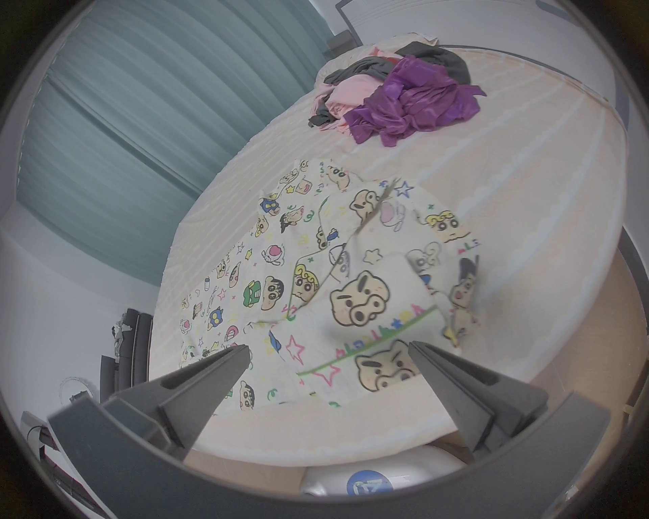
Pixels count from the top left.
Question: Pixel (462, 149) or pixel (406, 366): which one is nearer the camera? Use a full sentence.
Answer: In this photo, of pixel (462, 149) and pixel (406, 366), the one closer to the camera is pixel (406, 366).

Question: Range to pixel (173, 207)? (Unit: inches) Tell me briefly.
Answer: The camera is separated from pixel (173, 207) by 50.1 in.

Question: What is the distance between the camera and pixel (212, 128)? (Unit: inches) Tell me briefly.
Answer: The photo places pixel (212, 128) at a depth of 39.4 in.

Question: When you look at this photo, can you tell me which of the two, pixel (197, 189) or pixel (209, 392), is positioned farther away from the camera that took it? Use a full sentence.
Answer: Of pixel (197, 189) and pixel (209, 392), the camera is farther from pixel (197, 189).

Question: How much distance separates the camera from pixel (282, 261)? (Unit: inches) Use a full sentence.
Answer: Seen from the camera, pixel (282, 261) lies at a depth of 10.7 in.

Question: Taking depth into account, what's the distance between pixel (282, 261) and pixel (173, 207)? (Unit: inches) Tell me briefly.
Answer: The distance of pixel (282, 261) from pixel (173, 207) is about 68.5 in.

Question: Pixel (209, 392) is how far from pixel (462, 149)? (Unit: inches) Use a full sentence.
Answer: Taking depth into account, pixel (462, 149) and pixel (209, 392) are 13.7 in apart.

